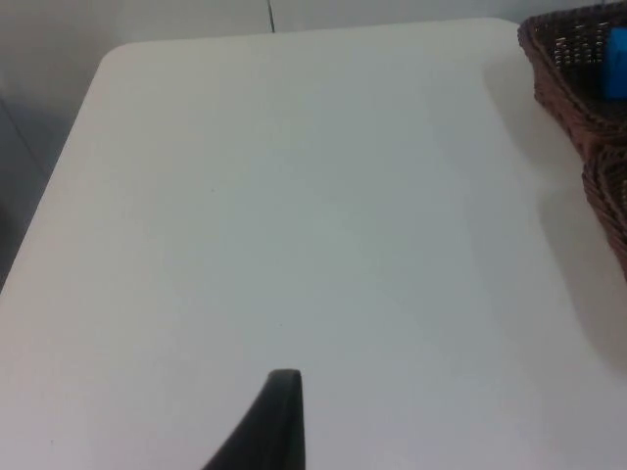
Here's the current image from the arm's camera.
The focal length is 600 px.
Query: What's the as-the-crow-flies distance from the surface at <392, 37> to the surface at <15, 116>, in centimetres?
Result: about 53.4 centimetres
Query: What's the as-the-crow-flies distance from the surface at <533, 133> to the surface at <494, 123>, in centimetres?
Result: about 3.9 centimetres
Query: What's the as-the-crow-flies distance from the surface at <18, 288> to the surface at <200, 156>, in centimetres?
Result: about 21.0 centimetres
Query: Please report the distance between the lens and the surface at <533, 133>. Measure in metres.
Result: about 0.594 metres
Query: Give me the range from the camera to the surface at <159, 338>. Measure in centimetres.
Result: about 47.3 centimetres
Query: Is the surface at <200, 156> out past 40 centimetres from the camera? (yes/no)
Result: yes
